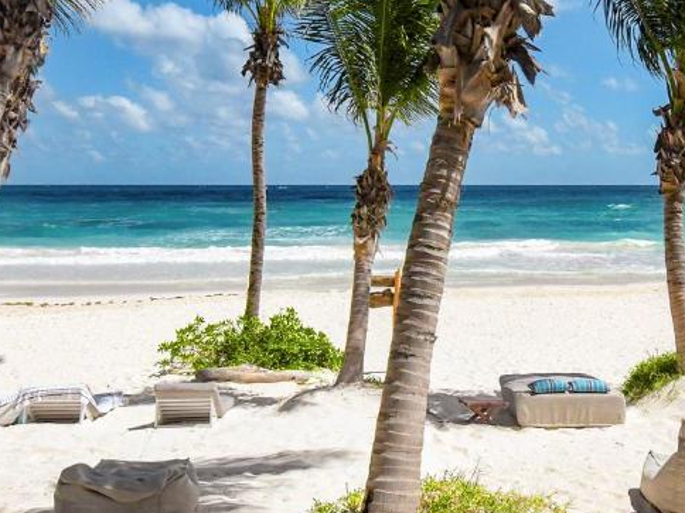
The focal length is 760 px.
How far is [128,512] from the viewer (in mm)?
4917

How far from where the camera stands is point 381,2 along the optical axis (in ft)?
27.0

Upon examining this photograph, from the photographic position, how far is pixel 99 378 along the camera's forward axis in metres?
11.4

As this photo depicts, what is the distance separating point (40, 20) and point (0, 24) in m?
0.36

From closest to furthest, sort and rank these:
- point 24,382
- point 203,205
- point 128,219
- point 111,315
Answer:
point 24,382 → point 111,315 → point 128,219 → point 203,205

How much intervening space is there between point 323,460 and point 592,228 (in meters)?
43.3

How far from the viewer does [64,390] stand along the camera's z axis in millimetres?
8611

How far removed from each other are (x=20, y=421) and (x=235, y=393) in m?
2.20

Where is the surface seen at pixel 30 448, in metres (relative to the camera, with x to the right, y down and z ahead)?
(-2.62, 1.63, 7.39)

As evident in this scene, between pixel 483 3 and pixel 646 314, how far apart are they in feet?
45.1

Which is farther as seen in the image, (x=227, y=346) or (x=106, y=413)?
(x=227, y=346)

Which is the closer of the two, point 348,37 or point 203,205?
point 348,37

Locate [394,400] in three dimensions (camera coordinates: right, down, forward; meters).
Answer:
(0.31, 0.80, 4.35)

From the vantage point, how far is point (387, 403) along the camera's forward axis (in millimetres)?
4387

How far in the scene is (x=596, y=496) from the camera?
5.32 m

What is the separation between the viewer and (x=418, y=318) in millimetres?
4250

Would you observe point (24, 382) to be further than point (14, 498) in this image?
Yes

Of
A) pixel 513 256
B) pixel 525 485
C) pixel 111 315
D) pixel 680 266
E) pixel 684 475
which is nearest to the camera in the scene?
pixel 684 475

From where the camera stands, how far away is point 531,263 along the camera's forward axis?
29.4 meters

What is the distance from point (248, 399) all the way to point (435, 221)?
5522 millimetres

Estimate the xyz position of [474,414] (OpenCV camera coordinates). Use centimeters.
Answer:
(137, 161, 782)

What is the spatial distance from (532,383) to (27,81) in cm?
658

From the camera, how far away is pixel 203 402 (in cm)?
811
